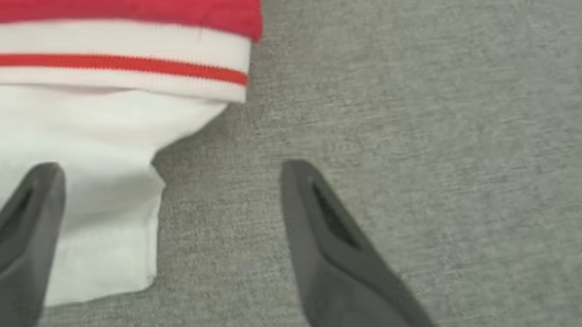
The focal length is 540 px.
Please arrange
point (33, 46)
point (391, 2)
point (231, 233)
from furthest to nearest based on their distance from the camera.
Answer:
point (391, 2), point (231, 233), point (33, 46)

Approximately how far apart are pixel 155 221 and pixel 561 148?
0.403 ft

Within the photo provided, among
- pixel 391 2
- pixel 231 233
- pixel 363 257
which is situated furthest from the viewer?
pixel 391 2

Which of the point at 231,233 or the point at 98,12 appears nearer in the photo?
the point at 98,12

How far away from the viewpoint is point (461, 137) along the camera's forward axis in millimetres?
180

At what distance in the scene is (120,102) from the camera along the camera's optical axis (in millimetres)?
132

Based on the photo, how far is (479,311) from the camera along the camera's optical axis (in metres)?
0.159

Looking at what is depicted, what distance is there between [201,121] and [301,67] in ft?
0.182

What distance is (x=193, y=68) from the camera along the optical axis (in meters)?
0.137

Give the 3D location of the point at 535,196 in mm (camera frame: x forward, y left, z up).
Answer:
(176, -67, -9)

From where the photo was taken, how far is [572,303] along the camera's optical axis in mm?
165

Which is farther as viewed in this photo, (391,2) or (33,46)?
(391,2)

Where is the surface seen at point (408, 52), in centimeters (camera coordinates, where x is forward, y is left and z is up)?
(19.2, -3.7, 3.7)

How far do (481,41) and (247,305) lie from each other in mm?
119

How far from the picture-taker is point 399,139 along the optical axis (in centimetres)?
17.7

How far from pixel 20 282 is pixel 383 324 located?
0.170ft

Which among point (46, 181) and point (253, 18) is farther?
point (253, 18)

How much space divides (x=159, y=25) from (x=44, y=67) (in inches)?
1.25

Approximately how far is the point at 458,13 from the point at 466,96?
34 millimetres

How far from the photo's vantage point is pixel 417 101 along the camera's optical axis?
184 mm

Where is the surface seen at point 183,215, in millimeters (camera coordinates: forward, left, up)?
(156, 31, -15)

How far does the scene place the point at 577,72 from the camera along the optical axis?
0.198m

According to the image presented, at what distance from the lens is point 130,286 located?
144 mm
